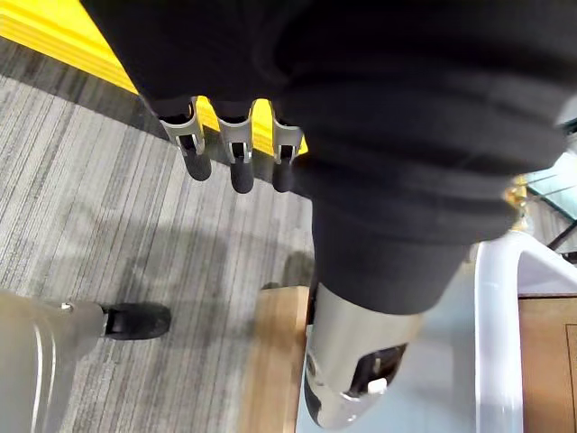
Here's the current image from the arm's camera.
proximity winner point column 514, row 250 vs point column 222, row 349	Point column 514, row 250
nearer to lens (point column 222, row 320 / point column 334, row 151)	Point column 334, row 151
depth reading for point column 29, row 370	19.9 cm
distance between point column 514, row 250 and point column 222, row 349	51.8 cm
farther one between point column 225, row 47 and point column 358, row 399	Point column 358, row 399
Distance (point column 29, row 370, point column 222, row 320)	38.1 cm
Distance (point column 358, row 399, point column 225, row 47)	12.2 cm
